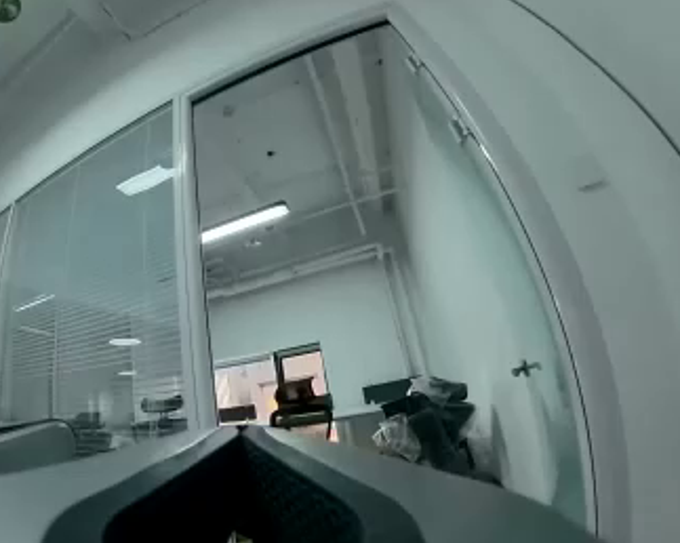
I want to know how far the spot at pixel (504, 64) is from the camera. In metres, please.
=> The depth is 0.94 m.
Measure the straight-line distance from the spot at pixel (504, 64) to the spot at pixel (89, 318). In metres, please.
=> Best guess: 1.73 m.
Now find how far the spot at pixel (45, 47) is from the spot at pixel (167, 38). In metres, please.
=> About 1.42 m.
Estimate how far from the lens the spot at pixel (51, 291) is. In metres, please.
=> Looks like 1.02 m.
